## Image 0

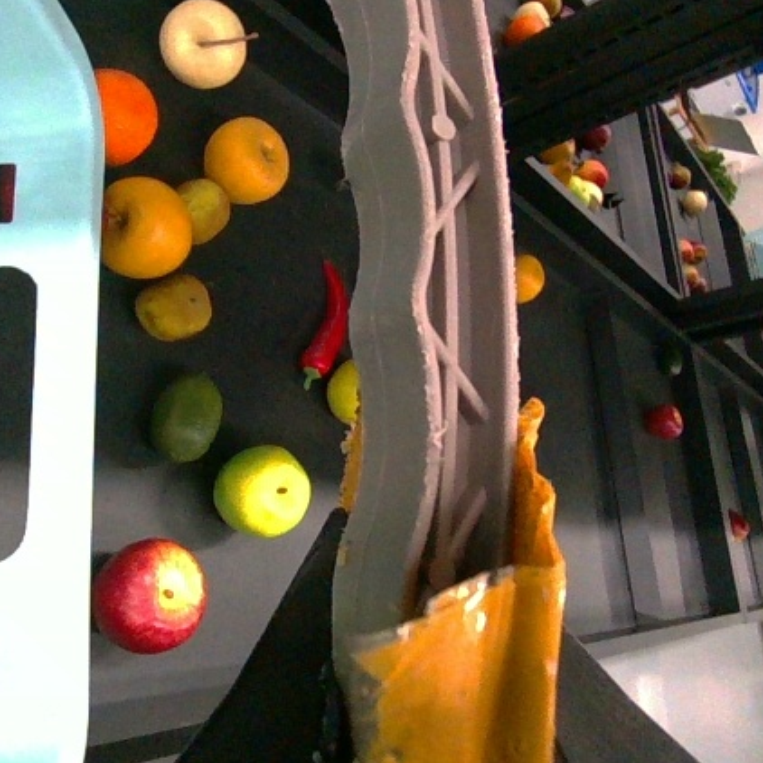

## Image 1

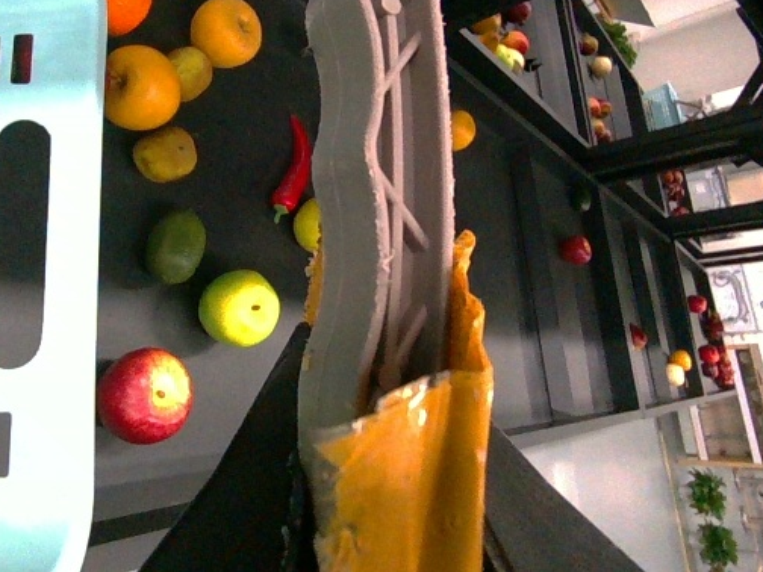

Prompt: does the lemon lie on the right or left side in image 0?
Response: left

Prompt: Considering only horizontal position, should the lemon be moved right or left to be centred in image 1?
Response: right

